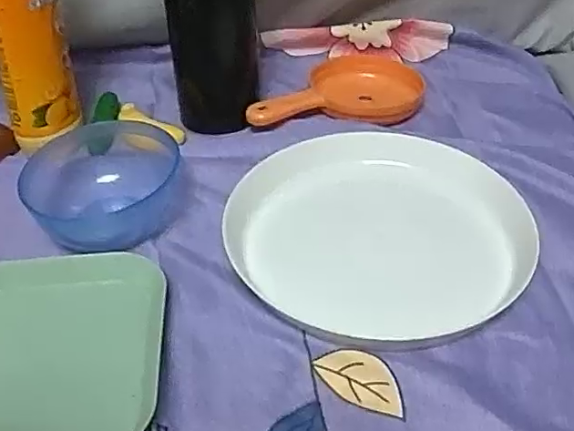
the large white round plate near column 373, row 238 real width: 18.8cm.
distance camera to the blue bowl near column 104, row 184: 45.3cm.
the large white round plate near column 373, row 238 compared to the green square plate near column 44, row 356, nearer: The green square plate.
